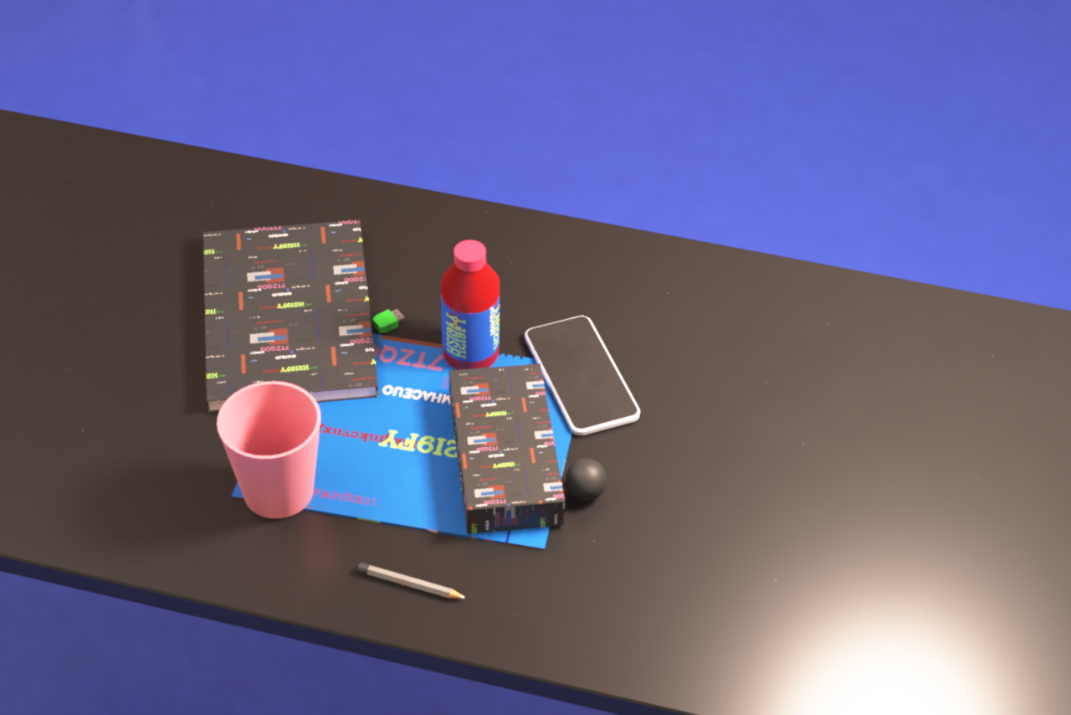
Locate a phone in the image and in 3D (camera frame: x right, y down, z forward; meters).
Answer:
[581, 375], at (0.046, 0.018, 1.767)

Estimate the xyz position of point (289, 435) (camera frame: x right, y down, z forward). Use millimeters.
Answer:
(-228, 73, 1661)

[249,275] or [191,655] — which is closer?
[249,275]

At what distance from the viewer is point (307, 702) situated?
231.7cm

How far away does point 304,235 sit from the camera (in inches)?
74.23

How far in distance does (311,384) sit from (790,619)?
513 mm

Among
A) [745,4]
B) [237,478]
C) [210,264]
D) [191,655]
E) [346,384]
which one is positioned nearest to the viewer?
[237,478]

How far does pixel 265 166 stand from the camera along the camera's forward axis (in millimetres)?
1991

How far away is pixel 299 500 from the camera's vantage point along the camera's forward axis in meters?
1.638

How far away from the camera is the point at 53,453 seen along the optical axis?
1698 mm

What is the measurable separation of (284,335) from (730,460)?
0.460 m

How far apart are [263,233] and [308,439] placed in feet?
1.244

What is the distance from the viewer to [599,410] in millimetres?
1736

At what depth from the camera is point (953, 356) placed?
71.31 inches

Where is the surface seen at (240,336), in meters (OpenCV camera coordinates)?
(-0.294, -0.021, 1.783)

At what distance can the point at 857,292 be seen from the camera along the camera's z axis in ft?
6.141

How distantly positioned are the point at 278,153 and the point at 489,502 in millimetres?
1577

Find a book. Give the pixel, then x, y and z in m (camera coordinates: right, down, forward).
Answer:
(288, 311), at (-0.250, -0.046, 1.807)

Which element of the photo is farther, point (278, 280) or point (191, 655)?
point (191, 655)
